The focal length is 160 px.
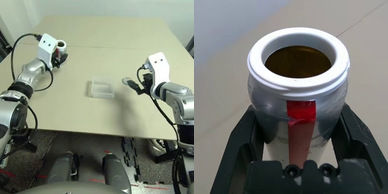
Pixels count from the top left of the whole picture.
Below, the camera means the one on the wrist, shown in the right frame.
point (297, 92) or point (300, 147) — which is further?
point (300, 147)

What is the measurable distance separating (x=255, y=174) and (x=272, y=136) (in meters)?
0.030

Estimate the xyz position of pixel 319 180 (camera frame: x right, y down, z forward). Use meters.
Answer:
(0.010, 0.030, 0.058)

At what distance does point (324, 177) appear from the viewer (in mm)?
59

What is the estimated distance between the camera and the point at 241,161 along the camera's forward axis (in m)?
0.075

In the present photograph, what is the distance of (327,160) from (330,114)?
7.27 inches

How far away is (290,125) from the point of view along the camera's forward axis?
74 mm

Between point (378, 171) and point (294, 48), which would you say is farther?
point (294, 48)

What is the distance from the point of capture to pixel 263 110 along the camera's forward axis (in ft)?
0.243

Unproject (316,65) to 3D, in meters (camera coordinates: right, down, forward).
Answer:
(0.014, -0.018, 0.091)

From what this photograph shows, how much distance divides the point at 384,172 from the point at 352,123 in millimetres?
28

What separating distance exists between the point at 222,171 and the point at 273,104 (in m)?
0.036

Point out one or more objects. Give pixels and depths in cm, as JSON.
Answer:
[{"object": "bottle", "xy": [298, 92], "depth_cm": 6.4}]

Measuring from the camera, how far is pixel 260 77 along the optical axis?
66 millimetres

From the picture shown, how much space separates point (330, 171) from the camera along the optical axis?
6.3 centimetres

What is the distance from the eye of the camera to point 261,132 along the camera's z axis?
0.327 ft

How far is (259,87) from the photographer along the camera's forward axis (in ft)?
0.229
